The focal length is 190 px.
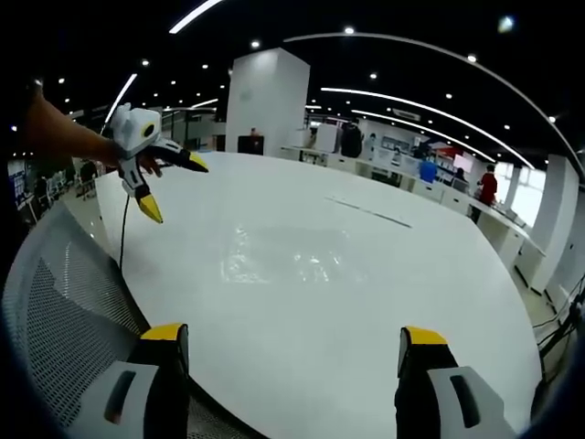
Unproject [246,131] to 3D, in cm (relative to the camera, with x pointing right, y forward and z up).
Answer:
(-66.1, 244.2, 147.8)

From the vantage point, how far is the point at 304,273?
29.0cm

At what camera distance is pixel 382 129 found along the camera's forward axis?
4.33 metres

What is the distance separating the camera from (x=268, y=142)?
8.357 feet

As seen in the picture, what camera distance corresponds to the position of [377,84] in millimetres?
3038

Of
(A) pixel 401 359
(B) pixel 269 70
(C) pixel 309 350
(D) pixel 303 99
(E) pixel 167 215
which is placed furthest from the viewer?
(D) pixel 303 99

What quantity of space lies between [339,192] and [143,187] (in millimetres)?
648

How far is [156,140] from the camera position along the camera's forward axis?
246 mm

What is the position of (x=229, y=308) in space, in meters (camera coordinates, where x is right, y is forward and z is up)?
(-0.076, 0.215, -0.091)

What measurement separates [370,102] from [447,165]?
2588 millimetres

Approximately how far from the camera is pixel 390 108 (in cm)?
393.3

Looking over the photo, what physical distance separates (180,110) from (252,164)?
5.03 meters

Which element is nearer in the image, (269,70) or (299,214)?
(299,214)

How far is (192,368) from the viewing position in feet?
0.45

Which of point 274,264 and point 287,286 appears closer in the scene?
point 287,286

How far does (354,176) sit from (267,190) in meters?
0.68

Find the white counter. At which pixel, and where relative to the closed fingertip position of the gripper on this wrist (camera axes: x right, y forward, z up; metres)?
(366, 302), offset (0.092, 0.119, -0.040)

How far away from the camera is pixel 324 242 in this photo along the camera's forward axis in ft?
1.24
